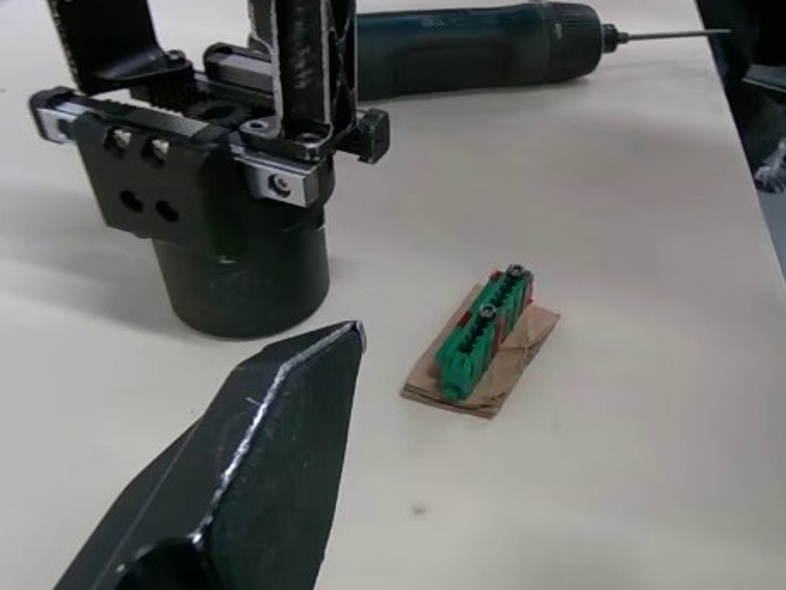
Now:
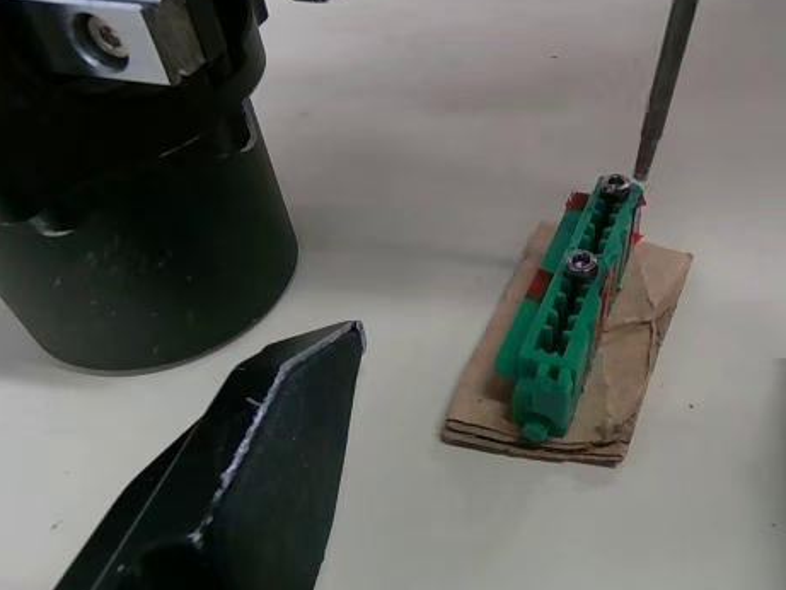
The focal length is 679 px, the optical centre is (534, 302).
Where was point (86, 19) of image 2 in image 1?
[274, 176]
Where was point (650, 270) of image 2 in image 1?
[532, 320]
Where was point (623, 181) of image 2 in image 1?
[521, 269]
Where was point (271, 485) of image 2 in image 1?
on the gripper
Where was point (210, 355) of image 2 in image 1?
[276, 336]
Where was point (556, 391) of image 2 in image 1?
[461, 371]
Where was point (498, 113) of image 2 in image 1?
[464, 211]
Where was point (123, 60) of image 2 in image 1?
[286, 193]
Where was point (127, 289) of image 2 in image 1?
[245, 293]
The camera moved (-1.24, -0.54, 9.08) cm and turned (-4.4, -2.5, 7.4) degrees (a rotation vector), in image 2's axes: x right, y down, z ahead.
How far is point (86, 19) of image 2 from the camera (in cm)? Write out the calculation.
In image 1: (274, 176)
Lens distortion: small
Without the rotation = (274, 176) rotated by (4.4, 2.5, -7.4) degrees = (286, 157)
Parallax in x = 286 - 86 = 200 px
Pixels from centre = 286 - 534 = -248 px
Depth = (focal length × move right - pixels from centre × move ahead) / parallax = (679 × (-1.24) - (-248) × 9.08) / 200 = (-841.96 - (-2251.84)) / 200 = 1409.88 / 200 = 7.0 cm
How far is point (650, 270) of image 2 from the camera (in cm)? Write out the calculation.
In image 1: (532, 320)
Lens distortion: small
Without the rotation = (532, 320) rotated by (4.4, 2.5, -7.4) degrees = (561, 266)
Parallax in x = 561 - 650 = -89 px
Pixels from centre = 561 - 534 = 27 px
Depth = (focal length × move right - pixels from centre × move ahead) / parallax = (679 × (-1.24) - 27 × 9.08) / (-89) = (-841.96 - 245.16) / (-89) = -1087.12 / (-89) = 12.2 cm
